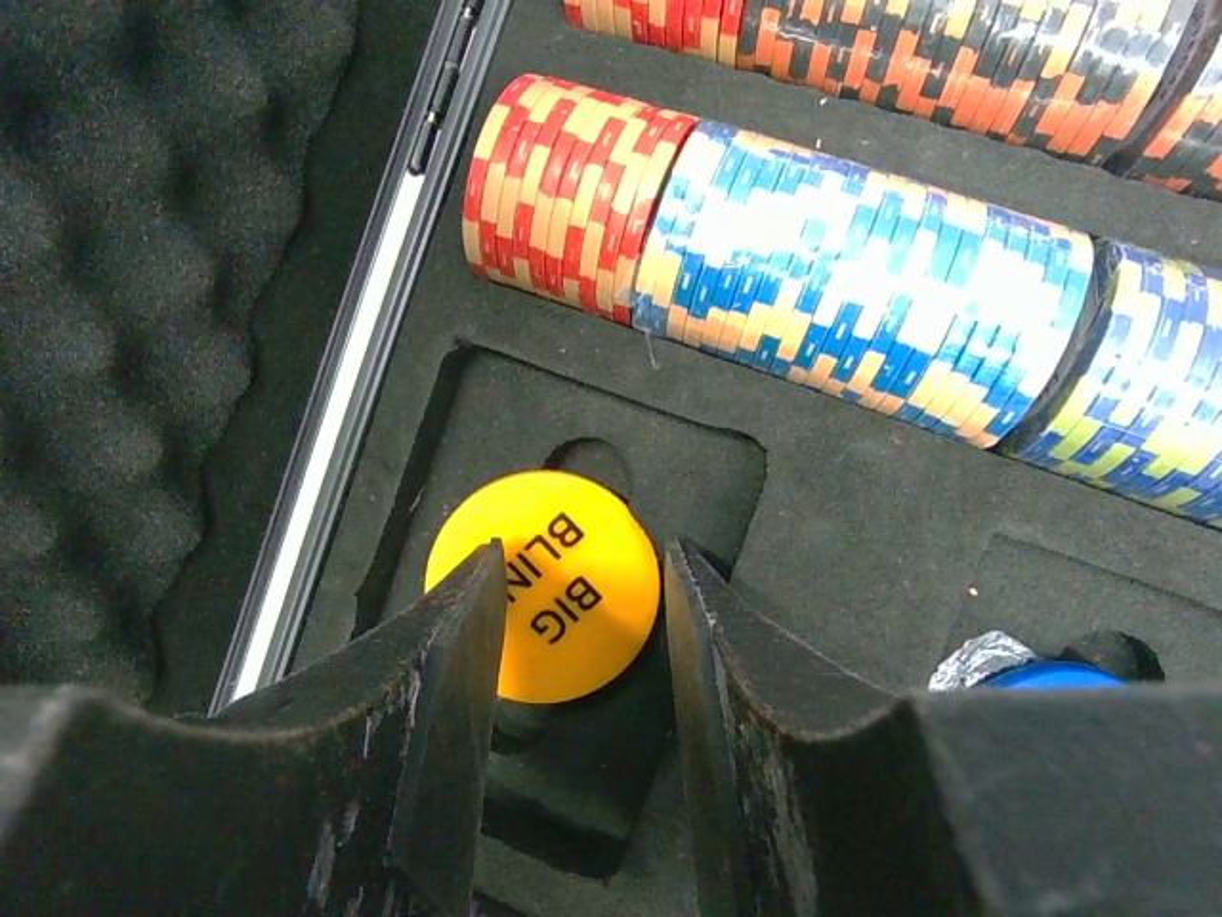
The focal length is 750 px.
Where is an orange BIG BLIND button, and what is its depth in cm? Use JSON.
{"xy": [583, 577], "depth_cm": 15.3}
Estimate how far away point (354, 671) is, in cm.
8.6
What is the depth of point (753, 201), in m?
0.12
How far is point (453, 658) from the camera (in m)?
0.10
